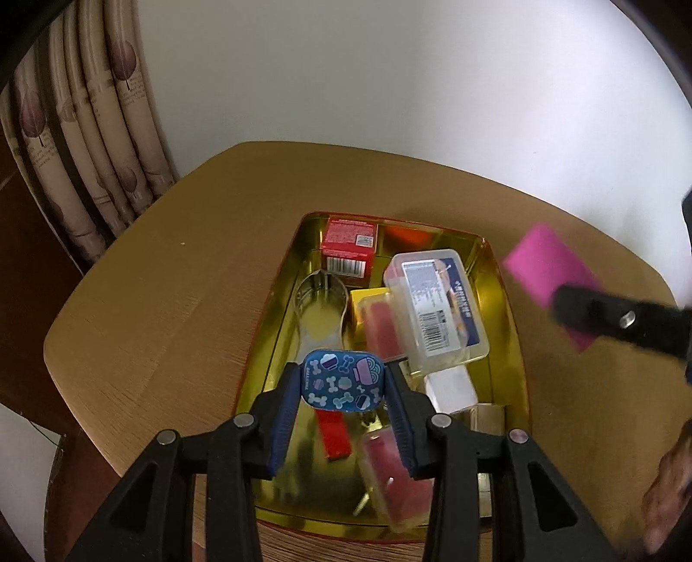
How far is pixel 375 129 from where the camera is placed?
459 mm

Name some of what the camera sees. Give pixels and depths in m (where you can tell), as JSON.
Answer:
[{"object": "gold tin tray", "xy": [517, 346], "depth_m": 0.168}, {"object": "red carton", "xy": [350, 250], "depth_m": 0.226}, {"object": "clear plastic box", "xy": [437, 311]}, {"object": "blue patterned case", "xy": [341, 380], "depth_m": 0.115}, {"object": "bench", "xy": [173, 276], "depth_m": 0.268}]

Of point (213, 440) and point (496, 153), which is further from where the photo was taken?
point (496, 153)

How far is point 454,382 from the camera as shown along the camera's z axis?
169 mm

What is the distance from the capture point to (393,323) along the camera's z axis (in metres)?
0.18

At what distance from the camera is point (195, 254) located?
289 millimetres

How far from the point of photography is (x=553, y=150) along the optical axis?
0.33 meters

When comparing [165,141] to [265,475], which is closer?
[265,475]

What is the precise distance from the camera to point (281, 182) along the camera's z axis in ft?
1.26

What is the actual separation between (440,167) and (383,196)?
175mm

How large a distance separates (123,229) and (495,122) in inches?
38.94

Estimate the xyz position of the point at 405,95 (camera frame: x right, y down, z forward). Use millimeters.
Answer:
(111, -366, 381)

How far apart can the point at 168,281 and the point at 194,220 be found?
0.384 ft

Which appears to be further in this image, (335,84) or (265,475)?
(335,84)

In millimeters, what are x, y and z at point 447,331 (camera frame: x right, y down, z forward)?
(75, 26, 183)

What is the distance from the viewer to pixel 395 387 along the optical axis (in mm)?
102

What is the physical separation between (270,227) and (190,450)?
285 mm

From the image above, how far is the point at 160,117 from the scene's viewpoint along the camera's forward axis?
54.6 centimetres
